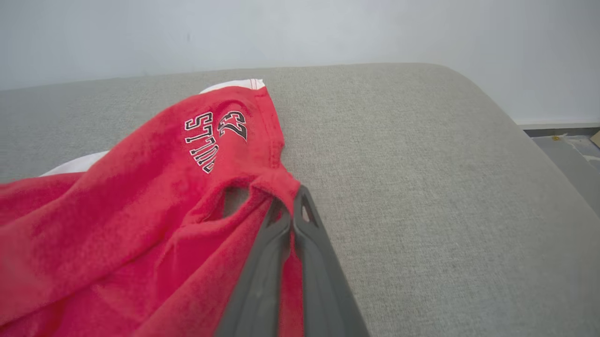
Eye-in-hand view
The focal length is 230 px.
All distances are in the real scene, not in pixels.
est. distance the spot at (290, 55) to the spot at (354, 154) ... 0.361 meters.
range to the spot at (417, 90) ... 0.307 meters.
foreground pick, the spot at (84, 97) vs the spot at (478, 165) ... The spot at (478, 165).
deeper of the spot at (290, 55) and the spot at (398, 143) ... The spot at (290, 55).
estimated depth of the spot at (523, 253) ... 0.177 meters.
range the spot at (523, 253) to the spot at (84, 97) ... 0.513 meters.
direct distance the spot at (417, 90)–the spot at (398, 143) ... 0.124 meters.
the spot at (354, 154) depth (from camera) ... 0.227 meters.
